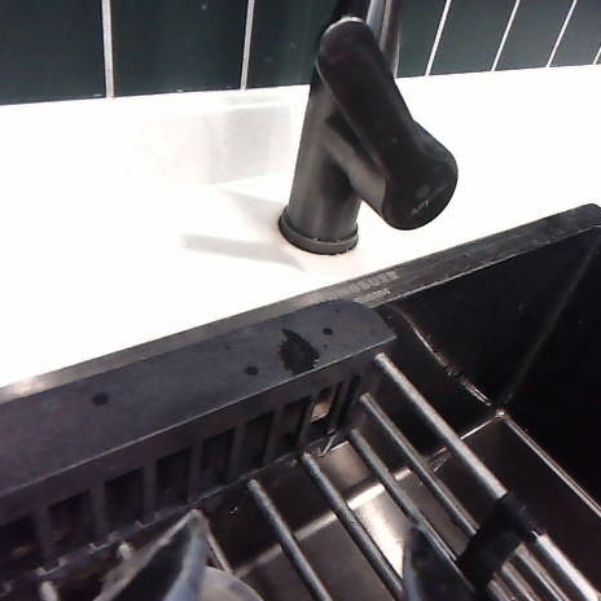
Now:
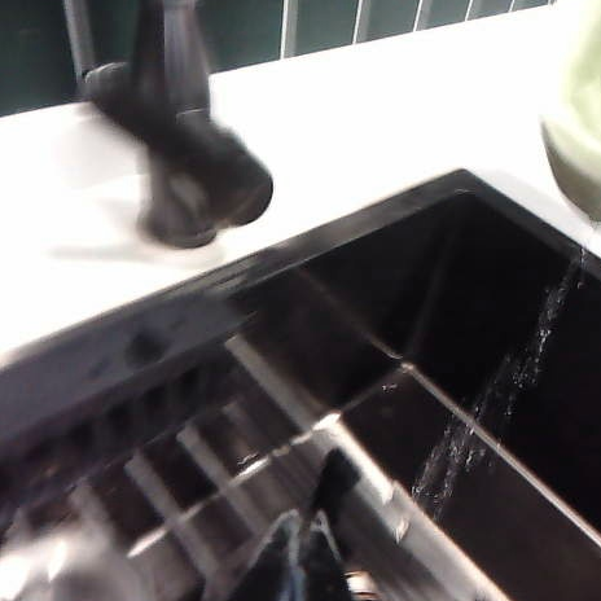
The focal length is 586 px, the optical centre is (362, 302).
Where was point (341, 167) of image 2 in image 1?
[470, 191]
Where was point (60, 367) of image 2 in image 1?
[211, 362]
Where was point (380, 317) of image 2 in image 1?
[492, 356]
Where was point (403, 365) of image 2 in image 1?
[498, 413]
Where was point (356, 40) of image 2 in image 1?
[495, 67]
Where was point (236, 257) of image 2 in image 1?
[380, 267]
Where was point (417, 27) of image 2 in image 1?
[551, 63]
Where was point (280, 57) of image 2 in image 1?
[425, 74]
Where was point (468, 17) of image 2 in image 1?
[596, 61]
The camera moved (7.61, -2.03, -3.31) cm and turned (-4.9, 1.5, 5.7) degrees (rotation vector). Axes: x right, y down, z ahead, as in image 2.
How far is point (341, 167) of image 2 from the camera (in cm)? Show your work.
Match in image 1: (470, 191)
Lens distortion: small
Corrected for the turn = (470, 191) rotated by (4.9, -1.5, -5.7) degrees = (442, 129)
Shift in x = 442 − 341 = 101 px
Pixels from centre = 442 − 362 = 80 px
Depth = (focal length × move right − pixels from centre × move ahead) ÷ shift = (586 × 7.61 − 80 × (-3.31)) ÷ 101 = (4459.46 − (-264.8)) ÷ 101 = 4724.26 ÷ 101 = 46.8 cm
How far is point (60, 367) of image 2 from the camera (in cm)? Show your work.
Match in image 1: (211, 362)
Lens distortion: small
Corrected for the turn = (211, 362) rotated by (4.9, -1.5, -5.7) degrees = (200, 327)
Shift in x = 200 − 60 = 140 px
Pixels from centre = 200 − 362 = -162 px
Depth = (focal length × move right − pixels from centre × move ahead) ÷ shift = (586 × 7.61 − (-162) × (-3.31)) ÷ 140 = (4459.46 − 536.22) ÷ 140 = 3923.24 ÷ 140 = 28.0 cm
